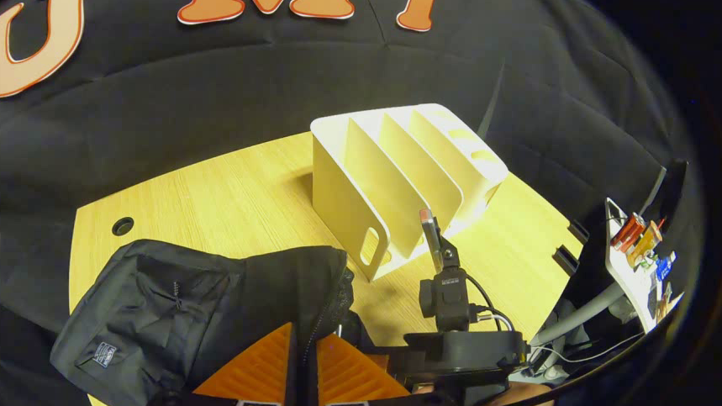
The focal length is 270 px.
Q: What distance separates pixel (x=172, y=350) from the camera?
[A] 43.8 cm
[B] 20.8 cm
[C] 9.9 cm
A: B
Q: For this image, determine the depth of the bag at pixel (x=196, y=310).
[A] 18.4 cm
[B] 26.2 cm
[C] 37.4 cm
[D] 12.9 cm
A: B
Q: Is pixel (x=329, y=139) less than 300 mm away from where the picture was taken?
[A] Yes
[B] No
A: B
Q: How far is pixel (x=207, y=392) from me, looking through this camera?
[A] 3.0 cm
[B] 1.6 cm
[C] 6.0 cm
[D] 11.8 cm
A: C
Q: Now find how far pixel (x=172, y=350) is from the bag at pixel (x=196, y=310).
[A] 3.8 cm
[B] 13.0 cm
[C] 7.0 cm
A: C
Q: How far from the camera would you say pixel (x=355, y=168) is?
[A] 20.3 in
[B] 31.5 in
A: A
